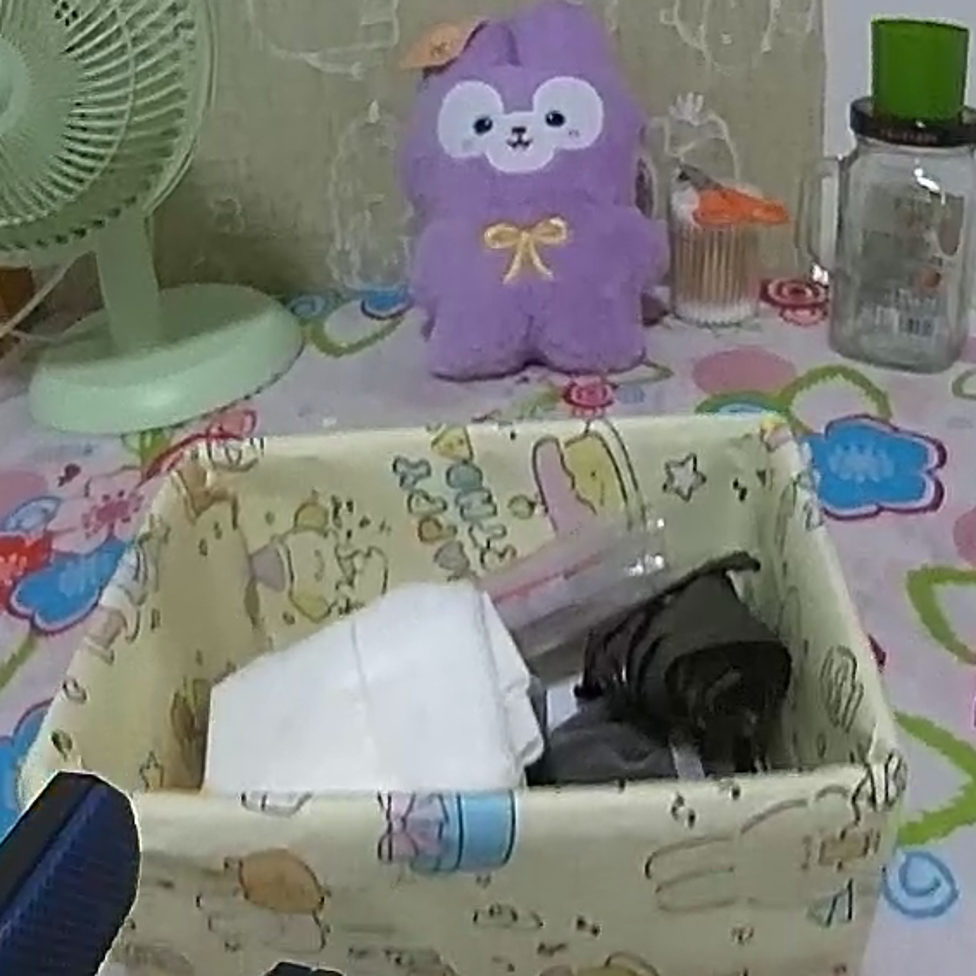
The purple plush toy is roughly 12.6 centimetres across.
The vector from the yellow cartoon-print fabric box at 533,906 to the white cloth at 409,695 has a length of 6.2 centimetres.
The depth of the white cloth at 409,695 is 25.3 centimetres.
